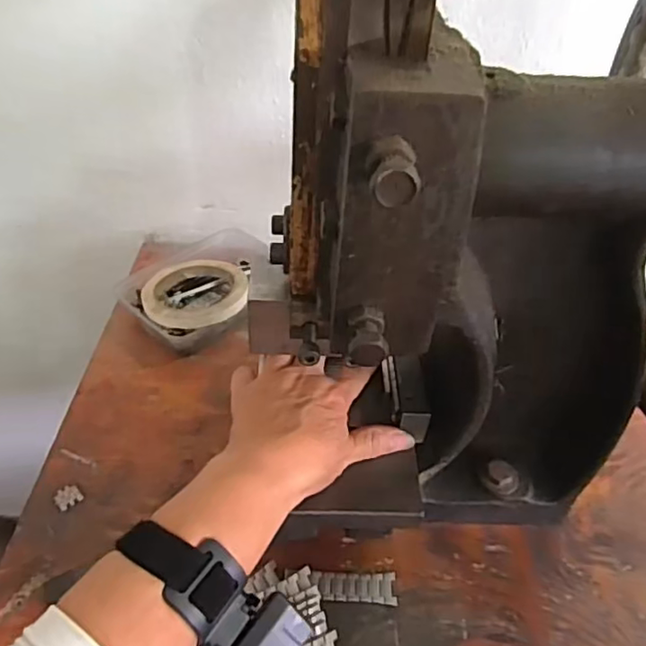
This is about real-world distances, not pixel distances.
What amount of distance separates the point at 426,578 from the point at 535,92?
1.094 ft

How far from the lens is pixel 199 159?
0.652 metres

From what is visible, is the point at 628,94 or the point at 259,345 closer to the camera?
the point at 628,94

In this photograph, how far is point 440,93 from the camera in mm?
218

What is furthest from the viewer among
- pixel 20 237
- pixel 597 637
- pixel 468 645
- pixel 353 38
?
pixel 20 237

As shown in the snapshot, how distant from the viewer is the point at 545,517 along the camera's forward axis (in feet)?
1.485

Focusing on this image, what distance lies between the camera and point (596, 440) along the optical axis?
41.3cm

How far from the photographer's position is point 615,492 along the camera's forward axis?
1.625 feet

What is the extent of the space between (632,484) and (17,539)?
493 millimetres

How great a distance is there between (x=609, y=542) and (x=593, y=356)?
0.175m

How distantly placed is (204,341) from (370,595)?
275 mm

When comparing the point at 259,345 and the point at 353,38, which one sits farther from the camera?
the point at 259,345

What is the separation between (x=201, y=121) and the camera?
2.046 ft

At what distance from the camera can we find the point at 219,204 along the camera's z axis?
68.5cm

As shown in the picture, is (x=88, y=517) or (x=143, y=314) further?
(x=143, y=314)

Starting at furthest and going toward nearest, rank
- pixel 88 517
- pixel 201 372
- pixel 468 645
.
pixel 201 372, pixel 88 517, pixel 468 645

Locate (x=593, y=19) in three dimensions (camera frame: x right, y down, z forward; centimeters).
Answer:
(25.0, -28.1, 54.6)

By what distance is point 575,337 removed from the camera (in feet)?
1.265

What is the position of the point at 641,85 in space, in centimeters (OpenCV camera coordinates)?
(15.6, -11.6, 28.9)

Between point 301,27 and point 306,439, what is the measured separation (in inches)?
8.56

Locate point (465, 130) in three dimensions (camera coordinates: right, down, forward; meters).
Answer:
(0.055, -0.074, 0.228)

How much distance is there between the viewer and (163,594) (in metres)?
0.276

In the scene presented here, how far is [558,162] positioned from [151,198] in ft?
1.661
